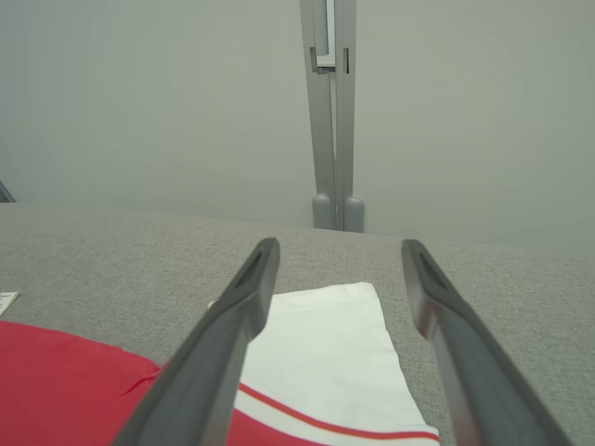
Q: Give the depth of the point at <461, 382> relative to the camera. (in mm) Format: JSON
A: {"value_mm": 62}
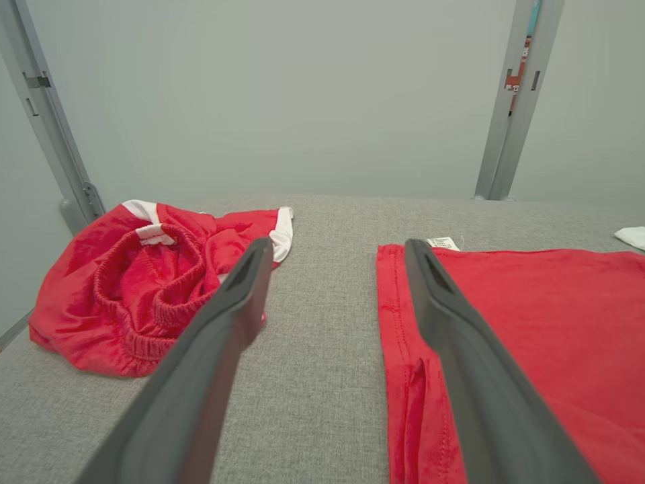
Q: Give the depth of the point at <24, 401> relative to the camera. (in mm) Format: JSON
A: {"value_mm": 215}
